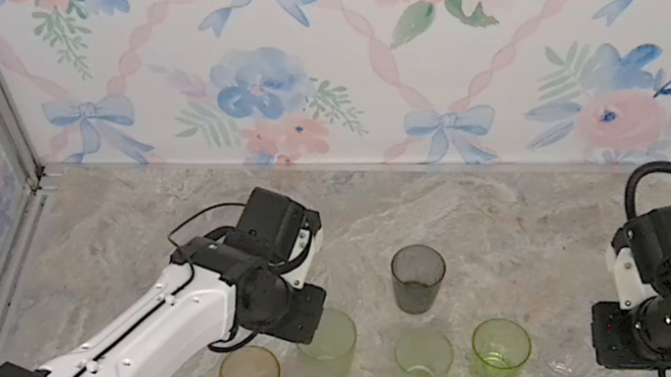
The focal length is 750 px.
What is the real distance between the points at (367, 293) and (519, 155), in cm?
39.2
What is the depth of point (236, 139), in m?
1.246
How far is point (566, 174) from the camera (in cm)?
125.7
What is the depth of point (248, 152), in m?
1.264
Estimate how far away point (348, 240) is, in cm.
116.0
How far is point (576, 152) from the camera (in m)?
1.281
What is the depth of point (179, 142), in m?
1.253
